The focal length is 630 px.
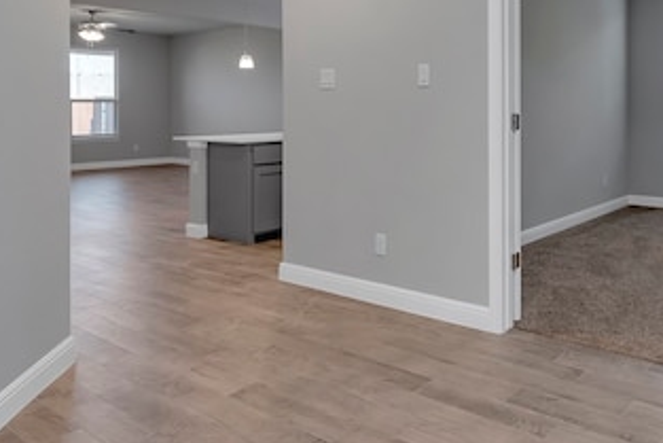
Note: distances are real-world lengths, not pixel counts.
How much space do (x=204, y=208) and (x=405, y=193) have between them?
2902mm

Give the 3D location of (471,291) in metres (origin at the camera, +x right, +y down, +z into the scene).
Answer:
(0.74, 0.36, 3.26)

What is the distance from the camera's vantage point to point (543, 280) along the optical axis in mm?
4004

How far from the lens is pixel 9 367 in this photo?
8.57 feet

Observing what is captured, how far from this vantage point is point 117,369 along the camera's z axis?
9.87 feet

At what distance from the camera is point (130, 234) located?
6.26m

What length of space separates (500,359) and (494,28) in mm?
1573

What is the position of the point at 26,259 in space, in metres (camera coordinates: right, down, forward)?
(-1.15, 0.13, 2.68)

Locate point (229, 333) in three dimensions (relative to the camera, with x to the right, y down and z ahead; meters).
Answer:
(-0.48, 0.55, 3.38)

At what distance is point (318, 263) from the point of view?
4.04 m

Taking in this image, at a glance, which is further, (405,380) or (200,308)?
(200,308)

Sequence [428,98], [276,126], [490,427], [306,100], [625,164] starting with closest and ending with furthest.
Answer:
[490,427] → [428,98] → [306,100] → [625,164] → [276,126]

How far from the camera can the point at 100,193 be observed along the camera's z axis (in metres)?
9.32

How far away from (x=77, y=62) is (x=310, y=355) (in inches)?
436

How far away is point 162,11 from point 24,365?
713 cm

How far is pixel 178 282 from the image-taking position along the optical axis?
14.5 feet

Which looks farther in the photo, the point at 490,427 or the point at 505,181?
the point at 505,181

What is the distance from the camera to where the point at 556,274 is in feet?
13.6

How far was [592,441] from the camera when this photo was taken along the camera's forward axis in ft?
6.96

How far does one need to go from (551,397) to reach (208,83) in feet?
37.8

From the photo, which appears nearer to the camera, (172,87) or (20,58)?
(20,58)

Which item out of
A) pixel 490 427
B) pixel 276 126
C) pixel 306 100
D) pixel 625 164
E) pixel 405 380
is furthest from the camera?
pixel 276 126

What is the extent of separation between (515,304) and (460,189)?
2.18 ft
